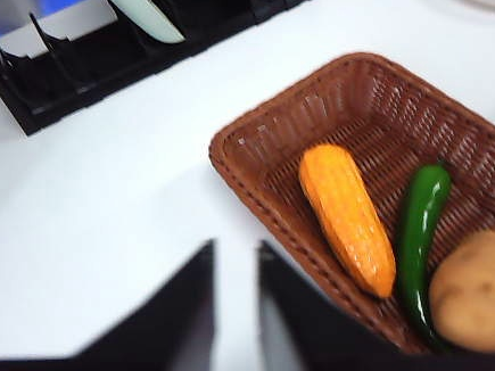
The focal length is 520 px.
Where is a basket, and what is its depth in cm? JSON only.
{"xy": [364, 95], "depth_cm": 50.1}
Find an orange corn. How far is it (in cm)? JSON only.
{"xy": [351, 219], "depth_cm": 37.7}
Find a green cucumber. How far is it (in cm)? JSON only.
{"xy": [419, 239], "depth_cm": 38.3}
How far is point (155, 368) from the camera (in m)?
0.072
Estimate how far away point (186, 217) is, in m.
0.491
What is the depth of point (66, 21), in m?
0.741
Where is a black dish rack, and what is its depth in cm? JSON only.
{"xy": [124, 49], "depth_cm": 64.7}
